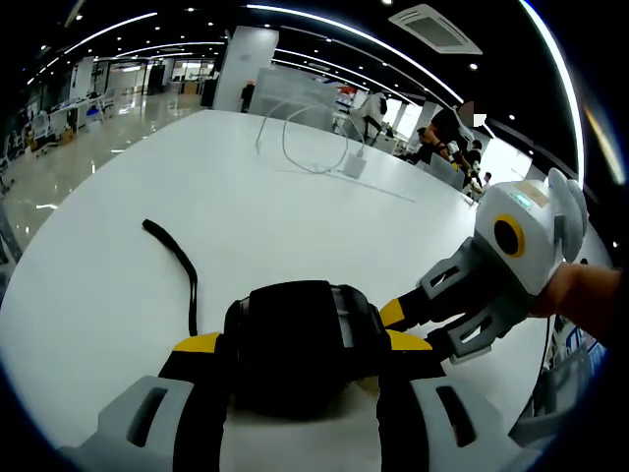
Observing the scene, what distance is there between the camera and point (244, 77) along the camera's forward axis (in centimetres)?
354.8

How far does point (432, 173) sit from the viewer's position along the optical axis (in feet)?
4.078

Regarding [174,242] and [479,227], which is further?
[174,242]

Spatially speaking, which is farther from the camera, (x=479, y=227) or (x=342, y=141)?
(x=342, y=141)

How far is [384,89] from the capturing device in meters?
4.998

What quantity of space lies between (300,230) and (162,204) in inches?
7.62

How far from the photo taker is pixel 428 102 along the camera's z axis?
441.9 cm

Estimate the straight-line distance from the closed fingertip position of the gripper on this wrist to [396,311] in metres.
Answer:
0.074

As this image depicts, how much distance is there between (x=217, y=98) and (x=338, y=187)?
5.119m

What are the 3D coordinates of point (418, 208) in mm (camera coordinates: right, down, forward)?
(296, -83, 504)

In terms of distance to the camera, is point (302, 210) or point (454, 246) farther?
point (454, 246)

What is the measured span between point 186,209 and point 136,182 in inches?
5.28

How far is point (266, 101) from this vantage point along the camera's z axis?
2.905 feet

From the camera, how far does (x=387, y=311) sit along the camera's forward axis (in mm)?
153

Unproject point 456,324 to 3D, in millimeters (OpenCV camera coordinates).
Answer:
(108, 62, 114)

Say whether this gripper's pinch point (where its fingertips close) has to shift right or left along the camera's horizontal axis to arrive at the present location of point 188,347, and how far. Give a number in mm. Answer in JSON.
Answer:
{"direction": "left", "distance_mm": 61}

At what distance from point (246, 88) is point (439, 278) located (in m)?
5.028

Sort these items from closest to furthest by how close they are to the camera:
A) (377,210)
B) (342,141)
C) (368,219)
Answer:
(368,219)
(377,210)
(342,141)

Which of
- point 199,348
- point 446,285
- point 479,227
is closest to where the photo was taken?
point 199,348

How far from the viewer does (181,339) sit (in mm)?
120

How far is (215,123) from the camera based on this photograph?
0.594 metres

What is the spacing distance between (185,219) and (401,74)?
19.690 ft

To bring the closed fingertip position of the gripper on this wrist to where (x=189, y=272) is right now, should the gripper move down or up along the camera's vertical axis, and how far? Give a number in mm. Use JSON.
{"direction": "up", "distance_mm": 30}

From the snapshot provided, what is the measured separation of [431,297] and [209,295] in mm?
183

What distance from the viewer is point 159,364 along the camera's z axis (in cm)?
9.9

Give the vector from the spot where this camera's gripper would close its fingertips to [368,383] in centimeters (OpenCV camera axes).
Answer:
(4.4, 5.7, 1.7)

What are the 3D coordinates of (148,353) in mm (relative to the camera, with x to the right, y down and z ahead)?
(-117, 83, 100)
